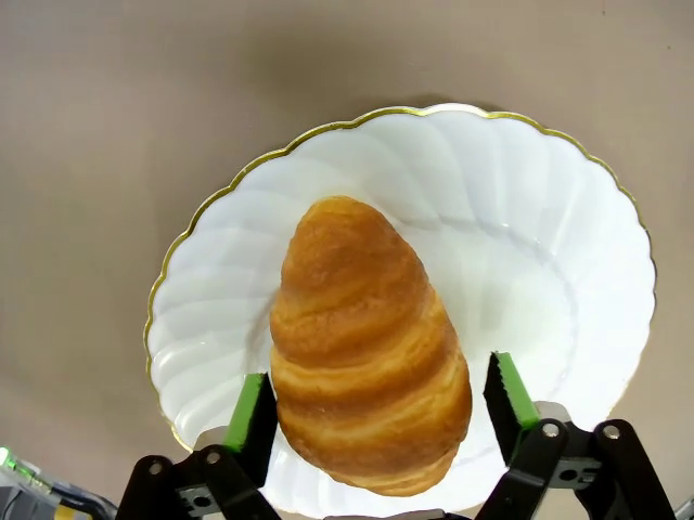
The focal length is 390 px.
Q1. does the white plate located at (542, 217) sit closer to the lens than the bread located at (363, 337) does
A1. No

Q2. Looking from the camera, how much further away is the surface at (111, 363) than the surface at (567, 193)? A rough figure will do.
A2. About 0.04 m

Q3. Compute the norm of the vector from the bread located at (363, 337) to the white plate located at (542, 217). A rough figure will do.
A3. About 0.08 m

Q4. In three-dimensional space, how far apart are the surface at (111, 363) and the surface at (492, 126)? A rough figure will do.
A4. About 0.18 m

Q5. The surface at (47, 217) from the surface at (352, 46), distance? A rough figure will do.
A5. About 0.13 m

